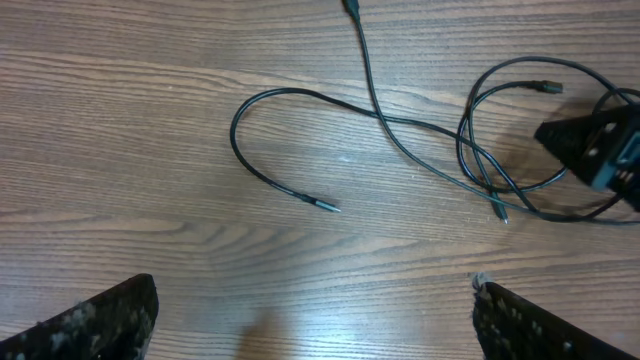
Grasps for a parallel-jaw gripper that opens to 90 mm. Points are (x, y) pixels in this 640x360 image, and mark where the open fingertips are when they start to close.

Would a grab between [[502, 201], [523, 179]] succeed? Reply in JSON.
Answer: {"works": true}

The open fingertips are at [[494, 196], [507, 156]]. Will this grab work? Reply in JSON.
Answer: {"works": true}

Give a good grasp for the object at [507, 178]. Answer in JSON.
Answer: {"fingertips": [[489, 182], [507, 163]]}

